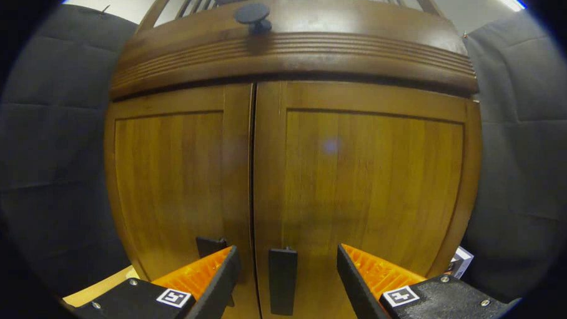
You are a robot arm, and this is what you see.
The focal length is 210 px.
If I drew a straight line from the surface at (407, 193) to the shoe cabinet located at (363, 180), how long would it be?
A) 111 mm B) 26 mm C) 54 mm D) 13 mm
C

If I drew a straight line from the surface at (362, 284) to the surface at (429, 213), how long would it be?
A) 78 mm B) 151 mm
B

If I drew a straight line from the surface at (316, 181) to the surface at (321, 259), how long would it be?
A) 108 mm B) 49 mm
A

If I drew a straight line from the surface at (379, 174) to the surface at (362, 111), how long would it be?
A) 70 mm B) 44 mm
A

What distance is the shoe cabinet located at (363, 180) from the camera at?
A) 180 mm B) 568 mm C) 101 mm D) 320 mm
A

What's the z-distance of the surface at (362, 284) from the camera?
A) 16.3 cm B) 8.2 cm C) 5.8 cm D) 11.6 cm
B

